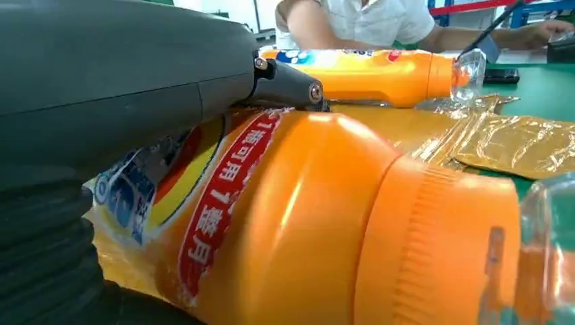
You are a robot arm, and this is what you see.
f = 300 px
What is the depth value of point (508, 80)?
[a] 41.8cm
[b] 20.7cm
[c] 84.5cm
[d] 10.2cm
a

